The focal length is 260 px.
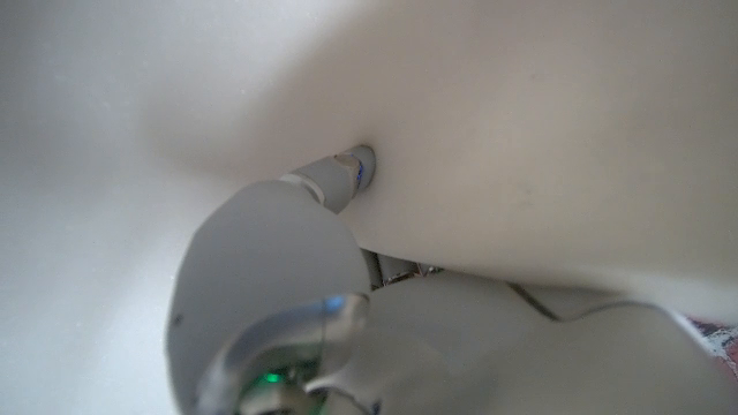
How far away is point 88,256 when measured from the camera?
0.245 m

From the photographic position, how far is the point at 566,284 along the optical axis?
115 mm

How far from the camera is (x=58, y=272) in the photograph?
0.239 m

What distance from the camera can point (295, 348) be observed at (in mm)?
54

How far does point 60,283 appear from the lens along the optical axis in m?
0.252

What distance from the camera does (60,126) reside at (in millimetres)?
151
